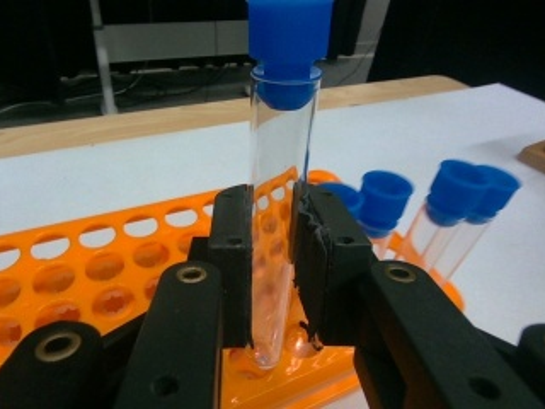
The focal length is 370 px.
- the blue-capped tube at column 281, row 171 depth estimate: 0.072 m
- the blue-capped tube at column 281, row 171 distance from the orange rack at column 5, row 282: 0.154 m
- the point at column 184, row 150 depth from viewpoint: 0.343 m
- range to the orange rack at column 5, row 282: 0.155 m
- the point at column 171, row 249 or the point at column 14, row 166 in front: The point at column 171, row 249
